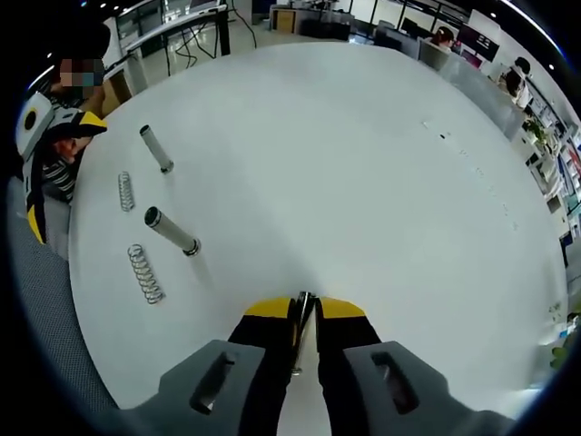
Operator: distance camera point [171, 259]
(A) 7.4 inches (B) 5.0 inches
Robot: B
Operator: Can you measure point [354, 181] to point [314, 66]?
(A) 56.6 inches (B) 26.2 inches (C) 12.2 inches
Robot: C
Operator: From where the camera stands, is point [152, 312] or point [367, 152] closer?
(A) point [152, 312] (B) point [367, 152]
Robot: A
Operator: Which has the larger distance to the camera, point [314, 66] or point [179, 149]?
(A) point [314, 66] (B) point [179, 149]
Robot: A
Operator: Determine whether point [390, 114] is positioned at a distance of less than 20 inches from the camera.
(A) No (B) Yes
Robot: B
